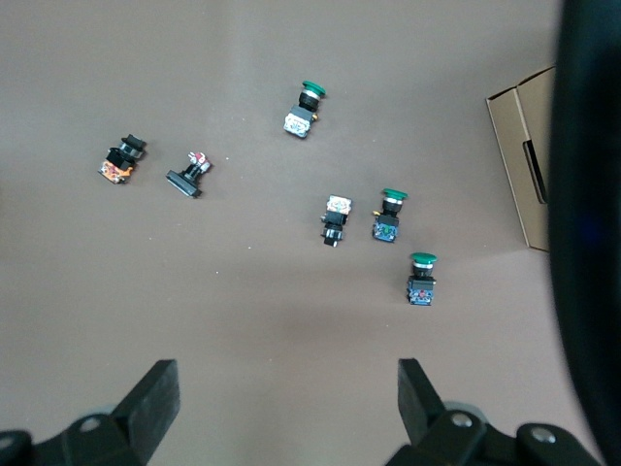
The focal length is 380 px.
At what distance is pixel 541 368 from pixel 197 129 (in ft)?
2.21

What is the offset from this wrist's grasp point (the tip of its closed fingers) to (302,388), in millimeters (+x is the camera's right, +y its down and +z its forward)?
(-7, 198, 462)

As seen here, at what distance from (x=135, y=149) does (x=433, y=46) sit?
1.557 feet

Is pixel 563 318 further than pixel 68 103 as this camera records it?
No

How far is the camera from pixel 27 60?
1.903 feet

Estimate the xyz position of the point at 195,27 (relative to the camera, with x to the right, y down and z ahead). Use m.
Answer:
(-0.178, -0.314, 0.565)

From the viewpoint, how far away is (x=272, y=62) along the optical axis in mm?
567

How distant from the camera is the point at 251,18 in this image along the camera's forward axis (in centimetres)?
56.1

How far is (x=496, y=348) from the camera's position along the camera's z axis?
607 millimetres

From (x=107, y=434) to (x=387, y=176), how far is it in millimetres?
530

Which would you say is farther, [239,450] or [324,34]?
[239,450]

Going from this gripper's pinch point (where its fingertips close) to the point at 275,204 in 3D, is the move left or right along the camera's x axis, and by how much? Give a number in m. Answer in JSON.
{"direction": "left", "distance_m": 0.049}

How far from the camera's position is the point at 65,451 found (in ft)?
0.32

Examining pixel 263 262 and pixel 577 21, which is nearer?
pixel 577 21

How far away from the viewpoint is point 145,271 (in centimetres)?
61.2

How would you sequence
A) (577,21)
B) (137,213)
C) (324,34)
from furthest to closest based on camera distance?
(137,213), (324,34), (577,21)

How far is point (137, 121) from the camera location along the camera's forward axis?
585 mm

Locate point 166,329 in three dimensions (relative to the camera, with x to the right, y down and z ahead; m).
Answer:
(-0.244, 0.158, 0.623)

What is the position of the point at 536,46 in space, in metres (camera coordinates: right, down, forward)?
(0.331, -0.279, 0.551)

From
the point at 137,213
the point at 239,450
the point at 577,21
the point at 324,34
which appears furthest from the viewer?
the point at 239,450

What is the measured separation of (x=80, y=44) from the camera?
57.4 cm

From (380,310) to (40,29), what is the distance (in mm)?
687

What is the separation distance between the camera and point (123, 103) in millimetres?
582

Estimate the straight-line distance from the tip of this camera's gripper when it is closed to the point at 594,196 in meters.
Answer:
0.21

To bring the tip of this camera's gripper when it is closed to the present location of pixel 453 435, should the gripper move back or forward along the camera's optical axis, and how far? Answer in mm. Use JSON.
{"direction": "back", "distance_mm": 65}

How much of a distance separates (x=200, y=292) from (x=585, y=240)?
52.8 centimetres

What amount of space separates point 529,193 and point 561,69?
0.34 m
